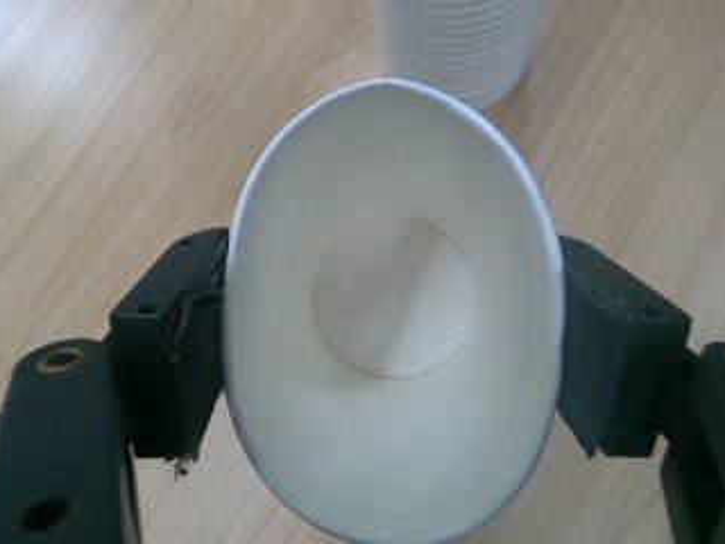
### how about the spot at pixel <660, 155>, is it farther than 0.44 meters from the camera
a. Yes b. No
b

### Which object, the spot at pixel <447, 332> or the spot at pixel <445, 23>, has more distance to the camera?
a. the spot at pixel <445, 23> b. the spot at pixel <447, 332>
a

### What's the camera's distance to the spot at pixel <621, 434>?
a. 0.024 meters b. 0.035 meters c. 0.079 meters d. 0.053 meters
c

